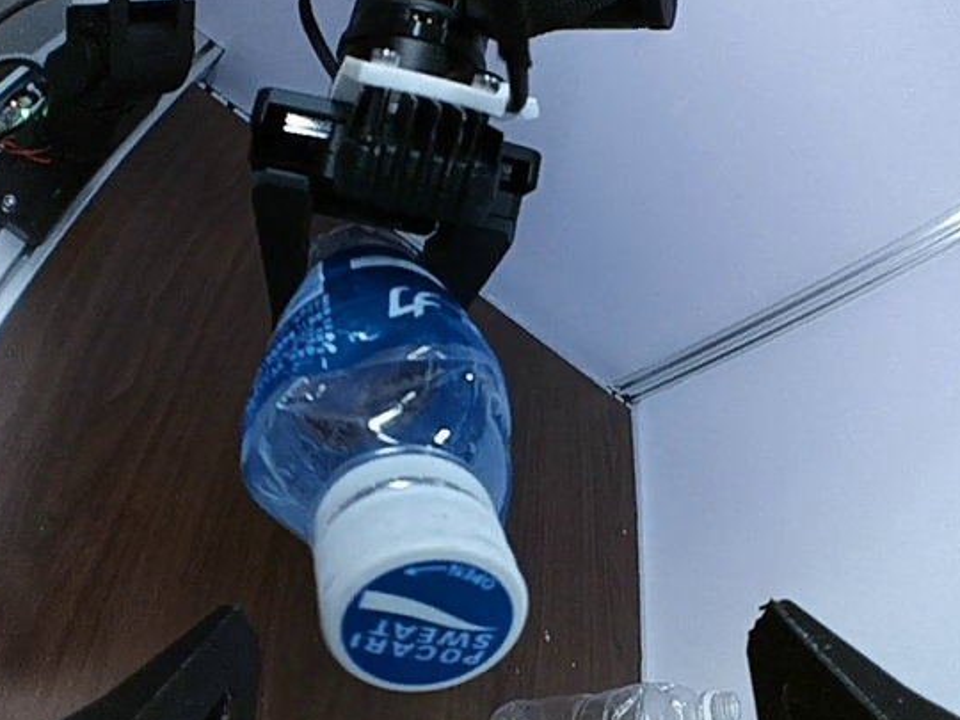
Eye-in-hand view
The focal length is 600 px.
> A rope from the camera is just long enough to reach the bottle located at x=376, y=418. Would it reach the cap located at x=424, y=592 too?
Yes
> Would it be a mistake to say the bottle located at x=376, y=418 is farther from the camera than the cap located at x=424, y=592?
No
